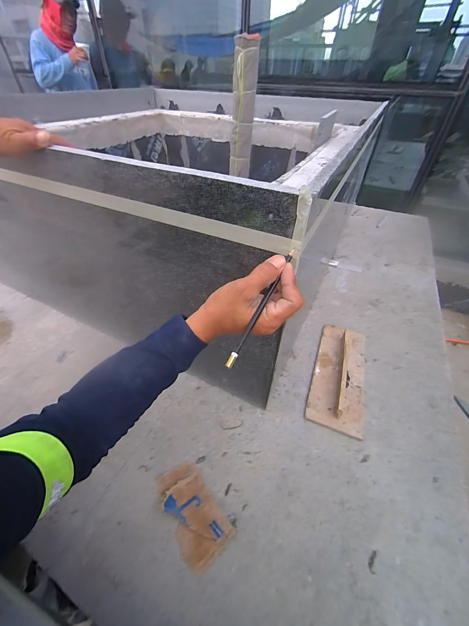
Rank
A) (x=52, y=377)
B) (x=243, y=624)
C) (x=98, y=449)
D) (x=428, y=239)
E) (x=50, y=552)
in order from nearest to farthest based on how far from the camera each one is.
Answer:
1. (x=98, y=449)
2. (x=243, y=624)
3. (x=50, y=552)
4. (x=52, y=377)
5. (x=428, y=239)

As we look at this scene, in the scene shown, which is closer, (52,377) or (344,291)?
(52,377)

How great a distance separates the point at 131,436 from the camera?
22.52 inches

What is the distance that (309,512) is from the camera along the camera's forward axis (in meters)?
0.485

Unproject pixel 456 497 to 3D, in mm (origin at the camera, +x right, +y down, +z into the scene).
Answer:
(444, 368, 515)

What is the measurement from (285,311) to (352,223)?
1.352 m

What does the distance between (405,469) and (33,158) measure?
0.932m

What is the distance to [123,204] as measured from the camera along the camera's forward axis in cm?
42.3

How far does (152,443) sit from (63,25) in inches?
104.51

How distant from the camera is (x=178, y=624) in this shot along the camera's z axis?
1.277ft

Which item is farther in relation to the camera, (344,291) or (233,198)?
(344,291)

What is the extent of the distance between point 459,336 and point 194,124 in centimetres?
230.0

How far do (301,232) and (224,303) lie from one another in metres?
0.128

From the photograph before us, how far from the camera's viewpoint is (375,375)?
27.86 inches

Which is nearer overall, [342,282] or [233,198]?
[233,198]

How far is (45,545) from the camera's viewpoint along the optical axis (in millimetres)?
445

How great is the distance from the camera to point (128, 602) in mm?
396

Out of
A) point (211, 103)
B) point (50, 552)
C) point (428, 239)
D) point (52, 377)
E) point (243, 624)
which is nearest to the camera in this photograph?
point (243, 624)

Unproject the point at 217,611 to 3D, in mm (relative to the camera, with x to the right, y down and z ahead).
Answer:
(-27, 459, 397)

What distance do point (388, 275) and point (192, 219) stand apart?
0.979 meters

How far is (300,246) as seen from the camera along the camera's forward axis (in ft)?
1.068

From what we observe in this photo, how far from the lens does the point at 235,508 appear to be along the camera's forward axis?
48.2 cm

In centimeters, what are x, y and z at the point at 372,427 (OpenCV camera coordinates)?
(32.1, 26.6, 60.2)
